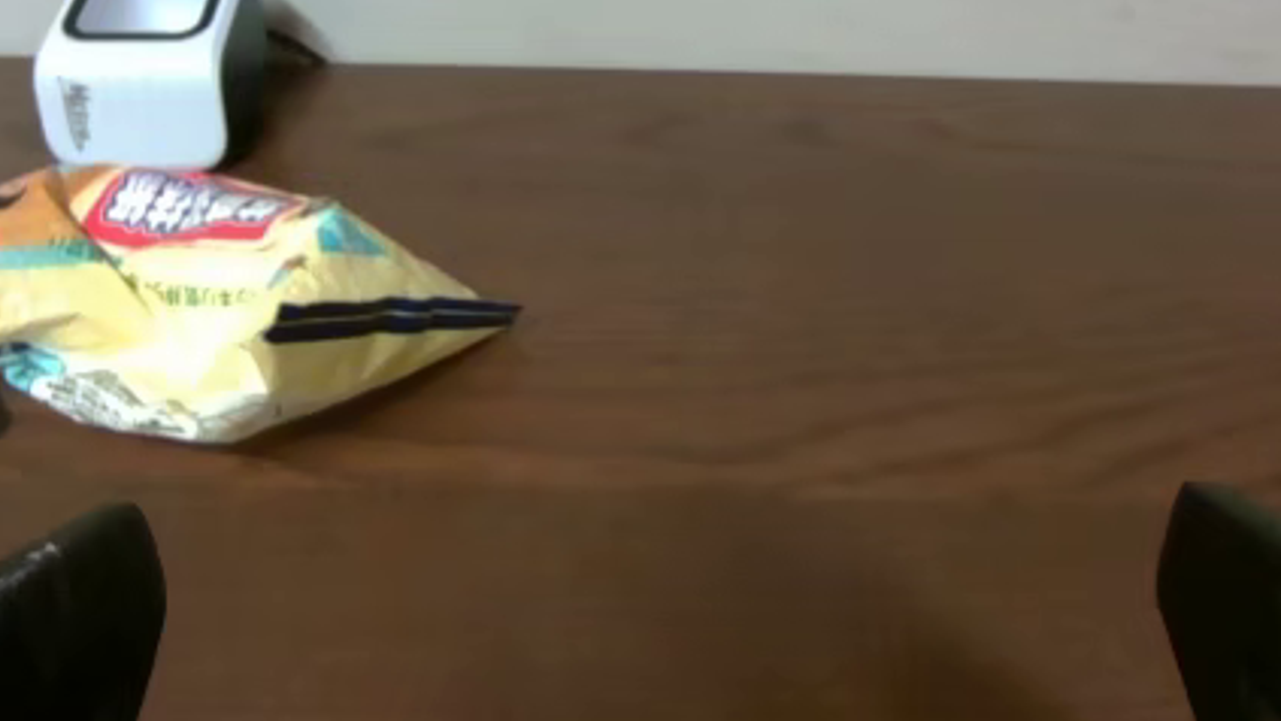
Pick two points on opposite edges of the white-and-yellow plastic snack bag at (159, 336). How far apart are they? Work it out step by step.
Physical span ~ 9.4 cm
Edges: (146, 431), (184, 173)
Apparent span = sqrt((184 - 146)**2 + (431 - 173)**2) = 261 px
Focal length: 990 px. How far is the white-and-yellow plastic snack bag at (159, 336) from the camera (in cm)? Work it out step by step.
Depth = focal length * physical span / apparent span = 990 * 9.4 / 261 = 35.7 cm
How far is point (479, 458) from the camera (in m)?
0.33
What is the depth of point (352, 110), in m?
0.56
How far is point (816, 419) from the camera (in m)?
0.35
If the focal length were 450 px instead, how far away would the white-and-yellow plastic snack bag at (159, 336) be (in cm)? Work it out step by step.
Depth = focal length * physical span / apparent span = 450 * 9.4 / 261 = 16.2 cm
